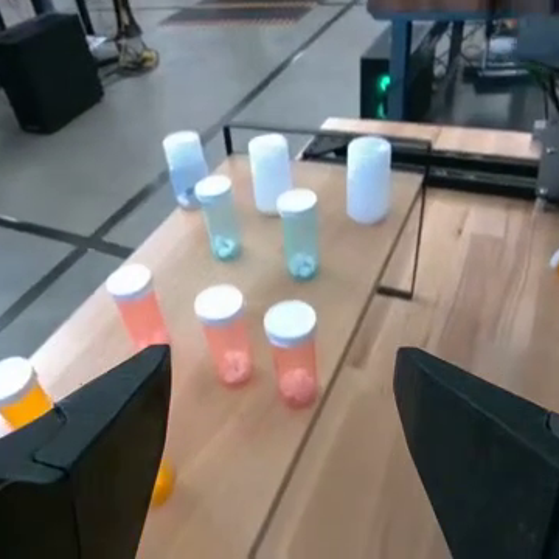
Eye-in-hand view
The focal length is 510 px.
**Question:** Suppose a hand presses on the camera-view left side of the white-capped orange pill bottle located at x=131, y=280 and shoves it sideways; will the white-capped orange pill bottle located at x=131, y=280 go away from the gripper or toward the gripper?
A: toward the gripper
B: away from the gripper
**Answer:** A

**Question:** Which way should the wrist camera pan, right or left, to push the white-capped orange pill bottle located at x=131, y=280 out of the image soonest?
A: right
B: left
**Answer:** A

